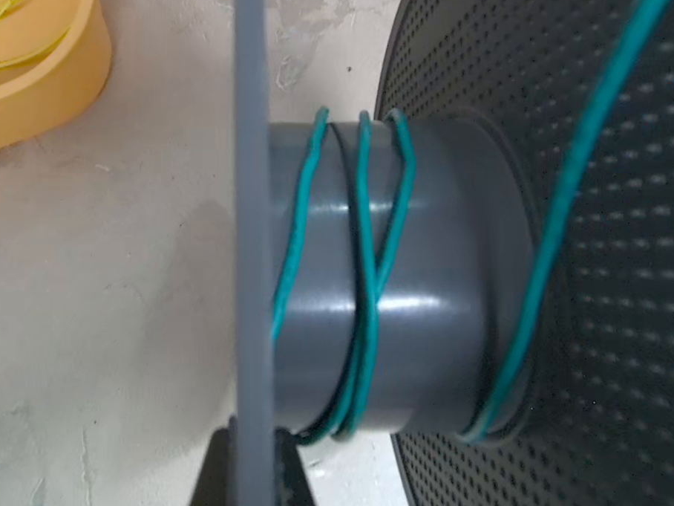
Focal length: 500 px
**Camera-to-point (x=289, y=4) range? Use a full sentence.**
Along the camera's viewing axis, point (x=289, y=4) is 27.8 cm out.

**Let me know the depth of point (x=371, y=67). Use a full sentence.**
The camera sees point (x=371, y=67) at a depth of 27.8 cm.

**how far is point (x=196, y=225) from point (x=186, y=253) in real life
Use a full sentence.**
Point (x=186, y=253) and point (x=196, y=225) sit about 1.4 cm from each other.

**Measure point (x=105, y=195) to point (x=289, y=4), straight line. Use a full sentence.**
Point (x=105, y=195) and point (x=289, y=4) sit about 14.7 cm from each other.

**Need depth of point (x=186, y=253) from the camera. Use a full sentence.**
Measured from the camera, point (x=186, y=253) is 25.1 cm away.

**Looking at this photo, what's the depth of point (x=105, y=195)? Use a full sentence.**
The distance between the lens and point (x=105, y=195) is 24.9 cm.

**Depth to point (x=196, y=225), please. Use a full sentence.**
The depth of point (x=196, y=225) is 25.3 cm.

